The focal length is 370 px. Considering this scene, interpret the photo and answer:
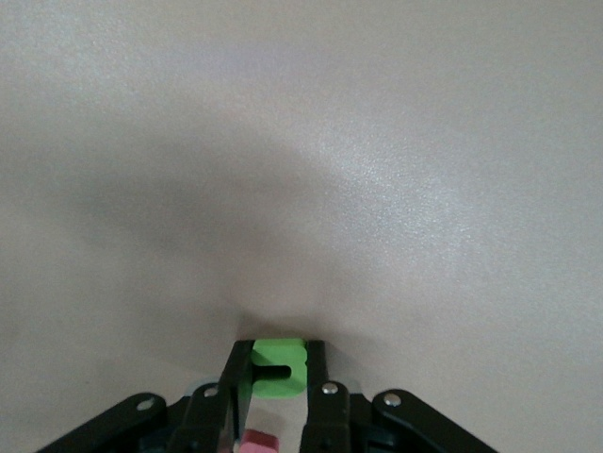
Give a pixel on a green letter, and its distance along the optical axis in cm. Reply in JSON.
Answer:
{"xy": [278, 369], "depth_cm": 15.6}

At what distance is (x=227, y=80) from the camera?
5.72 inches

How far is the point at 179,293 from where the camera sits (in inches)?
6.05

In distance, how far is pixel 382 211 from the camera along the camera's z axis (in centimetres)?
15.1

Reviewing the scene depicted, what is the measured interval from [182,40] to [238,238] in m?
0.082

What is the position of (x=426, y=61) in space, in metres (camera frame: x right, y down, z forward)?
(0.049, -0.067, 0.145)

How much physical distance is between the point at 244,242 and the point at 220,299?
0.027m

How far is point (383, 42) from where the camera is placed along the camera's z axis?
144mm

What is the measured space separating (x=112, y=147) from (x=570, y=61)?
18.8cm

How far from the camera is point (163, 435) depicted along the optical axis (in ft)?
0.344

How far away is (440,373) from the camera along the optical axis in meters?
0.159

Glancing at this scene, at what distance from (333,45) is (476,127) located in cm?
6.7

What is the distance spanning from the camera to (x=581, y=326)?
0.515 ft

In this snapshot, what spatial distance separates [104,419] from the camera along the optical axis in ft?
0.336

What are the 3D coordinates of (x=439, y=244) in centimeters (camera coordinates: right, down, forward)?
(5.7, 0.7, 15.3)
